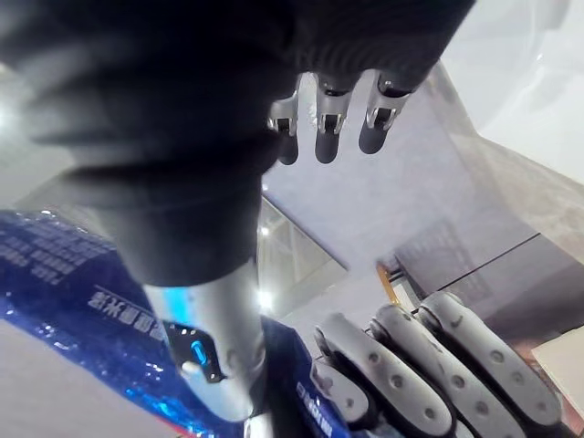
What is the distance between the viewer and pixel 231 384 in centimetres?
8.7

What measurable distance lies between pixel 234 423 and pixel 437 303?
10.6 centimetres

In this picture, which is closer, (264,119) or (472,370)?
(264,119)

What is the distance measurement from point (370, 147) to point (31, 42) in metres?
0.155

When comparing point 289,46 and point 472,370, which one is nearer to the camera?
point 289,46

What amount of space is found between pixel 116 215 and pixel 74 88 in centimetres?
2.5

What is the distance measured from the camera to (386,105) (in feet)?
0.438

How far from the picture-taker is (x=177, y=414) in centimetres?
10.6

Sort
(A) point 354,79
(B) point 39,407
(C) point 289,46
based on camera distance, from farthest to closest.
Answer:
(B) point 39,407 → (A) point 354,79 → (C) point 289,46

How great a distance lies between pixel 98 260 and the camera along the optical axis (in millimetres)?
131

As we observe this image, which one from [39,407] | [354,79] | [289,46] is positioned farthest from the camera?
[39,407]

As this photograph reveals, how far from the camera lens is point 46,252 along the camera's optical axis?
5.31 inches

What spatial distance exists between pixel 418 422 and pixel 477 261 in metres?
0.621

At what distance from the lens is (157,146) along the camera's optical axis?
5.2 cm

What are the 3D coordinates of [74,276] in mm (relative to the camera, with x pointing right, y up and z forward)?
(-95, -21, 125)

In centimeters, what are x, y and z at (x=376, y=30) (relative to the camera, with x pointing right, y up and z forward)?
(2.0, 4.4, 6.1)

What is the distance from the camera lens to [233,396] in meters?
0.091

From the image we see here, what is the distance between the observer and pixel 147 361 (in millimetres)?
110

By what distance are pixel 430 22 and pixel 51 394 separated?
1.254 m

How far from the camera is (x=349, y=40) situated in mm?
63

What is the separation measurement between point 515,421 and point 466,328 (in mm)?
36

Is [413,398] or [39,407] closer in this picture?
[413,398]

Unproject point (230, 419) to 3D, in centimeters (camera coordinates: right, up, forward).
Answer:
(-1.9, -6.9, 9.9)
